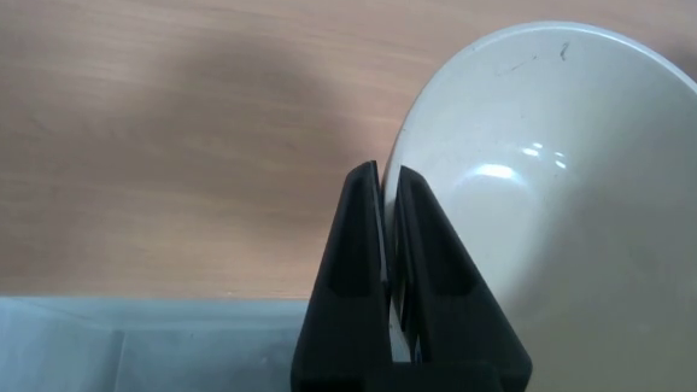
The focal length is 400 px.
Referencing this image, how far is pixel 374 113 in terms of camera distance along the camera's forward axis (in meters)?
0.350

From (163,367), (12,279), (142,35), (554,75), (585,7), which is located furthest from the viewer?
(163,367)

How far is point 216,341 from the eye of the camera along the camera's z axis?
0.941 metres

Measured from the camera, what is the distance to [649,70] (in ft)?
0.498

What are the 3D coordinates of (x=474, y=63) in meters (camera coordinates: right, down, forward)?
(0.045, -0.048, 0.139)

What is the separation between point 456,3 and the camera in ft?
1.523

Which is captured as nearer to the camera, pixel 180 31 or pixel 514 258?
pixel 514 258

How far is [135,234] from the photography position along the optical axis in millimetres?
249

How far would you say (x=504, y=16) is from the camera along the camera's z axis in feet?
1.590

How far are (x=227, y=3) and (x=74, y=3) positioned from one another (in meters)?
0.116

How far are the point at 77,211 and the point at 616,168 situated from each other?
29.9 cm

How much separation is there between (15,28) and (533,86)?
0.344 m

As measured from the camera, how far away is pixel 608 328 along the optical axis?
16.6cm

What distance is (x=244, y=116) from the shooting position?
12.14 inches

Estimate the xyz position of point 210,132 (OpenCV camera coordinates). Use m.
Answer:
(-0.103, -0.048, 0.294)

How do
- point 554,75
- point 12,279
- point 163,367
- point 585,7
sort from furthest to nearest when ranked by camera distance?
point 163,367, point 585,7, point 12,279, point 554,75

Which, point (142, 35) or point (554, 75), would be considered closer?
point (554, 75)

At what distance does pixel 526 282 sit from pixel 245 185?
0.195 meters

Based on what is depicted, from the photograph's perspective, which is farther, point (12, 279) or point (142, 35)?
point (142, 35)

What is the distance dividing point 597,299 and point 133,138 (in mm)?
294

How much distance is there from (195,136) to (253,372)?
815mm

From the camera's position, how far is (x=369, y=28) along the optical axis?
0.396 m

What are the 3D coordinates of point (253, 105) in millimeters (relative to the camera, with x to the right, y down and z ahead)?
(-76, -73, 315)
